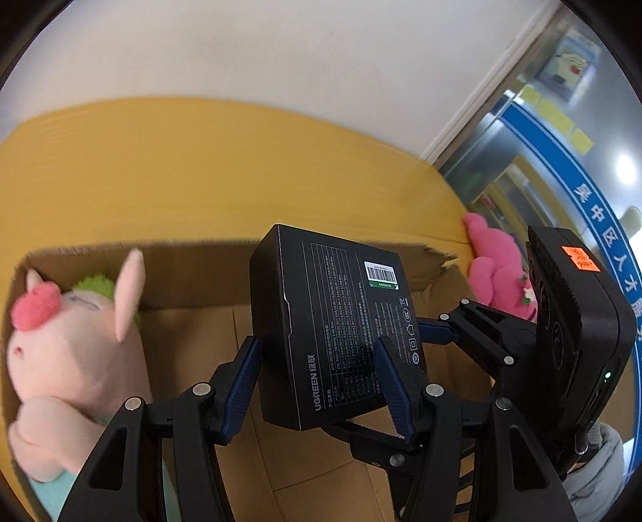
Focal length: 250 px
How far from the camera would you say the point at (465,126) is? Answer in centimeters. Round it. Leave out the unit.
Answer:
64
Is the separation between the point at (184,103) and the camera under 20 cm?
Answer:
no
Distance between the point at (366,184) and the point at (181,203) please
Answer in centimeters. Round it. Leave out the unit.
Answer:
34
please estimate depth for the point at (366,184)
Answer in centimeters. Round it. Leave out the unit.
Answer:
45
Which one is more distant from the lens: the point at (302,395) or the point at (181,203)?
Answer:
point at (181,203)
